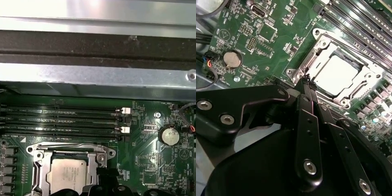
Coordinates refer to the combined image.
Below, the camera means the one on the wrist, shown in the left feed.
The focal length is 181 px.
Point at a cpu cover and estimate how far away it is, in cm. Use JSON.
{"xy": [40, 163], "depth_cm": 20.4}
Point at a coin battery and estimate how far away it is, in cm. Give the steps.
Location: (170, 136)
Opposite edges: (158, 136), (179, 136)
Apparent size = 179 − 158 = 21 px
Physical size ≈ 2.4 cm
Distance from the camera = focal length × physical size ÷ apparent size = 181 × 2.4 ÷ 21 = 20.7 cm
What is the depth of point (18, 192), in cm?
20.4
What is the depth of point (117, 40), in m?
0.064
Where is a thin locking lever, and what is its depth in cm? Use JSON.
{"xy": [69, 145], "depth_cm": 20.6}
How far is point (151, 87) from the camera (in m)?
0.066
